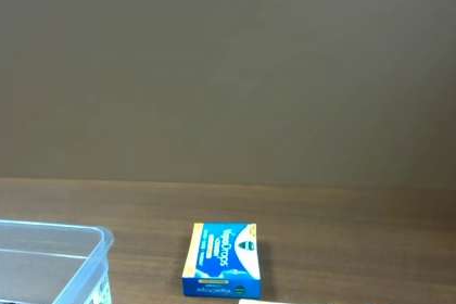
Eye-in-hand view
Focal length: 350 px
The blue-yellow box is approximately 7.9 cm in width.
